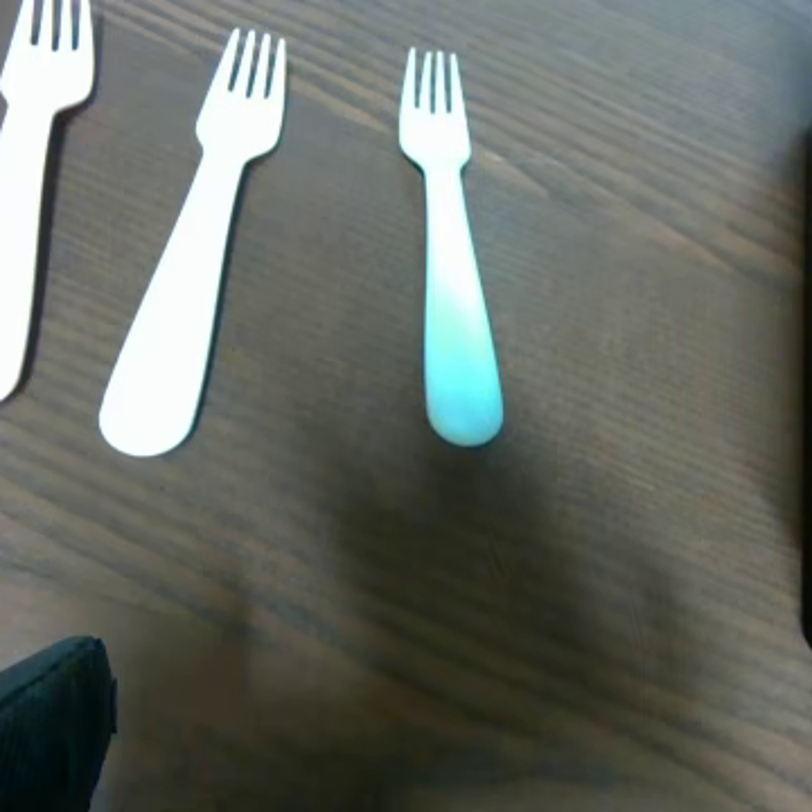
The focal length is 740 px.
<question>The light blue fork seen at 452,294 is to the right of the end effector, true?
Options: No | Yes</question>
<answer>No</answer>
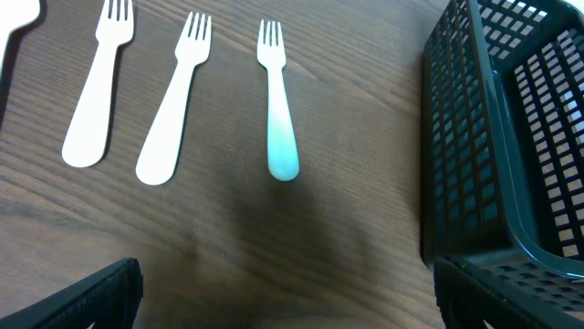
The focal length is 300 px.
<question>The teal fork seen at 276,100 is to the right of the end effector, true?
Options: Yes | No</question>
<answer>No</answer>
